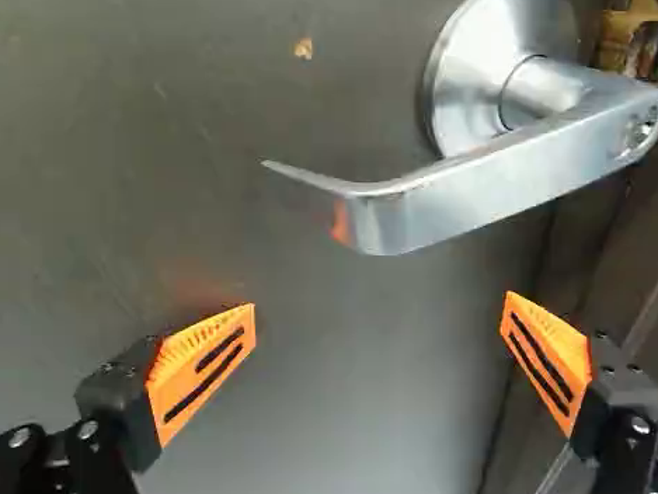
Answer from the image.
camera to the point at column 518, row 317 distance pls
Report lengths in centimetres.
From the viewpoint of this photo, the point at column 518, row 317 is 15.7 centimetres away.
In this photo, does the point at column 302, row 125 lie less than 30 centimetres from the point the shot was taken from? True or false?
True
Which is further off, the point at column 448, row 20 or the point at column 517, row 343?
Comparing the point at column 448, row 20 with the point at column 517, row 343, the object at greater depth is the point at column 517, row 343.
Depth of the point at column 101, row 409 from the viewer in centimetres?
Looking through the camera, the point at column 101, row 409 is about 11.3 centimetres away.
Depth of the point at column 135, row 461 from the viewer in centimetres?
The camera depth at the point at column 135, row 461 is 10.3 centimetres.
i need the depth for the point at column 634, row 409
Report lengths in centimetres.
The camera depth at the point at column 634, row 409 is 10.2 centimetres.
